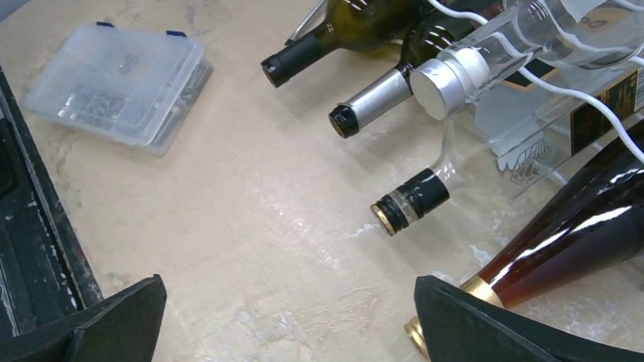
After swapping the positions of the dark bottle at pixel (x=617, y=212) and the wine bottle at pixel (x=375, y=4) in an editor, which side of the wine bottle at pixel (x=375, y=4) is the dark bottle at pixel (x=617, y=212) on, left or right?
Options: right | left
left
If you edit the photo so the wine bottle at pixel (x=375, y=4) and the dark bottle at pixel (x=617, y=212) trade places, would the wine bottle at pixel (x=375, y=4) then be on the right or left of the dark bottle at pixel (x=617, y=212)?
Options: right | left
right
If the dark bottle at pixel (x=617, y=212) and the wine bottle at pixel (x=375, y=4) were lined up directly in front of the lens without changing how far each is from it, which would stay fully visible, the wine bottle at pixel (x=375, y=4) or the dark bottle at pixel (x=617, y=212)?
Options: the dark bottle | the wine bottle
the dark bottle
